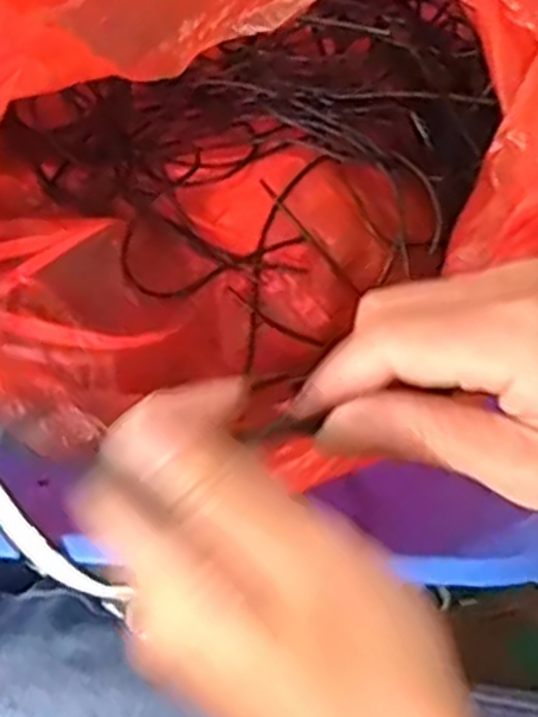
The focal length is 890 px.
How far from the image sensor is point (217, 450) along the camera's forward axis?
230mm

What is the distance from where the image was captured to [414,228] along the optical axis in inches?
18.38

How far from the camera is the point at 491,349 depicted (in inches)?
9.52

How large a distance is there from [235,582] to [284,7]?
244 mm

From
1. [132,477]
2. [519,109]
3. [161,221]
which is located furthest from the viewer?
[161,221]

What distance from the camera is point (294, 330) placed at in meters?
0.451

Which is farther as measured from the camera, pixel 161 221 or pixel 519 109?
pixel 161 221

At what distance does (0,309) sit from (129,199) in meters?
0.101

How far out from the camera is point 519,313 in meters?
0.239

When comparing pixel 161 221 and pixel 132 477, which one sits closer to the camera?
pixel 132 477

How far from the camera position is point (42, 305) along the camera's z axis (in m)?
0.391

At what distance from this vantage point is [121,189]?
45.3 centimetres

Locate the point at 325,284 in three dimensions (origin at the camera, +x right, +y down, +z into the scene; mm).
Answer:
(28, -39, 451)

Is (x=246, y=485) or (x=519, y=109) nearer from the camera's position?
(x=246, y=485)

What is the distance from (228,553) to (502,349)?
87 millimetres

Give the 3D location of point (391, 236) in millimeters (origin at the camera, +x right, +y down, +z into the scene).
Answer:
(61, -63, 455)

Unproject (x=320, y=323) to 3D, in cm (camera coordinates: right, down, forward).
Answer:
(2.5, -1.9, 45.3)

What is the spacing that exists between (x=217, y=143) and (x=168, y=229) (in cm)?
5.8

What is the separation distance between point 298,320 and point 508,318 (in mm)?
217

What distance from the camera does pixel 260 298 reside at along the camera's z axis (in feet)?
1.471

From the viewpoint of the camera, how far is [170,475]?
226mm

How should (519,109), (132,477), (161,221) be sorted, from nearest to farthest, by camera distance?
1. (132,477)
2. (519,109)
3. (161,221)

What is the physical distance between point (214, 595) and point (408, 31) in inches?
14.48
